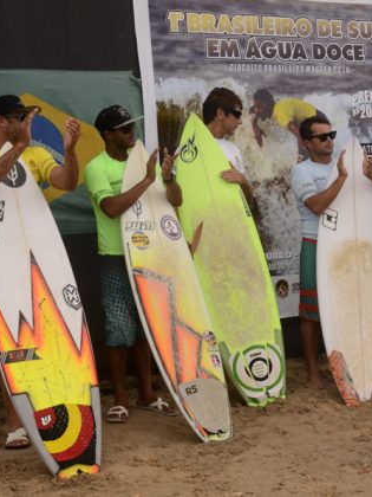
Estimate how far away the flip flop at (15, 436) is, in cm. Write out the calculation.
Opposite edges: (4, 443), (30, 443)
True size ≈ 11.0 cm
Size in the image = 30 - 4 = 26 px
Focal length ≈ 900 px
Depth = focal length · true size / size in the image = 900 · 11.0 / 26 = 380.8 cm
